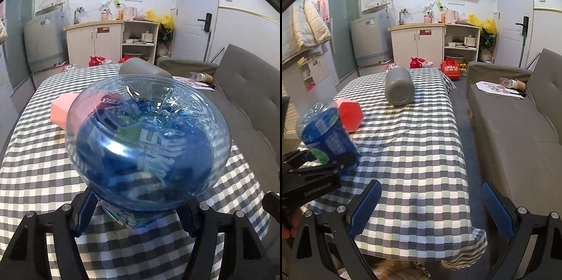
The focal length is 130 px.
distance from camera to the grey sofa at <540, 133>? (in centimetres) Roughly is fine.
About 48 cm
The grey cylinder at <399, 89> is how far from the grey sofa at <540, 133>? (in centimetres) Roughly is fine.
About 69 cm
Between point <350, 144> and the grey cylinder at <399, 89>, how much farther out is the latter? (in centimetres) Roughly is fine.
About 9 cm
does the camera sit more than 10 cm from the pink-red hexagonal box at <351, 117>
Yes
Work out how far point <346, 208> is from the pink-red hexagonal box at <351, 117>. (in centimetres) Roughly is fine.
About 22 cm
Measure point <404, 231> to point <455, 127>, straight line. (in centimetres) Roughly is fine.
About 19 cm
